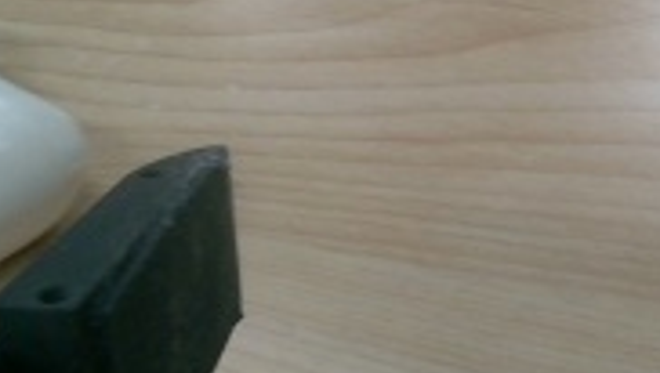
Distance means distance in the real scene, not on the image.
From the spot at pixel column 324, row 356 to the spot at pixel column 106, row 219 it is 2.8 in.
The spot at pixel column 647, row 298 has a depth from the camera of 5.4 in.
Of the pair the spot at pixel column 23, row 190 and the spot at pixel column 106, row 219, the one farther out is the spot at pixel column 23, row 190.
